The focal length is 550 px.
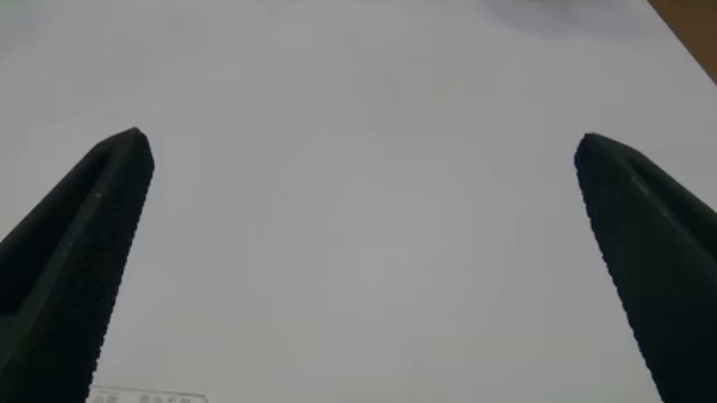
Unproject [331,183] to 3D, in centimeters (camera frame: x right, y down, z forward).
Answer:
(-1.6, -1.0, 31.0)

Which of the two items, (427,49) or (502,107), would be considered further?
(427,49)

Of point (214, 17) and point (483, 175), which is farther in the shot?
point (214, 17)

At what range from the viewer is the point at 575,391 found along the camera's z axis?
0.245 m

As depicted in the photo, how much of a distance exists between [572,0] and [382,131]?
275 mm

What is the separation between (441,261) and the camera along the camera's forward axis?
0.283 metres

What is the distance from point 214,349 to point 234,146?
12.9cm

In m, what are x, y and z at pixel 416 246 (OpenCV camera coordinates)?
(0.029, 0.023, 0.288)

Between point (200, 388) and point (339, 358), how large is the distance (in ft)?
0.194

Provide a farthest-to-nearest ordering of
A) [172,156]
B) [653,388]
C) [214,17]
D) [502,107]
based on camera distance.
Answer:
[214,17] > [502,107] > [172,156] > [653,388]

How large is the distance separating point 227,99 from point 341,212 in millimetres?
117

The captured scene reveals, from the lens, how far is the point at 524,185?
0.328 metres

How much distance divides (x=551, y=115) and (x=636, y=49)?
137mm

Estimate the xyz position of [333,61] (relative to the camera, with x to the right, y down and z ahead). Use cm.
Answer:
(-1.9, -10.1, 39.2)

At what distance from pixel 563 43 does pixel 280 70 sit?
23.3 cm

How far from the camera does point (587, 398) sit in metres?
0.243

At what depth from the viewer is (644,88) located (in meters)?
0.415

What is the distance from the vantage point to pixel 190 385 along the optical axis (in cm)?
22.3

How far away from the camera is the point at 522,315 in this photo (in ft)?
0.877

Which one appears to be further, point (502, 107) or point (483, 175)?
point (502, 107)

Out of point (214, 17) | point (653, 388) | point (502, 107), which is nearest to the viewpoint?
point (653, 388)

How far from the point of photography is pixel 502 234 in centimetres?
30.0

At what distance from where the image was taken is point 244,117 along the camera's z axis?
340 millimetres
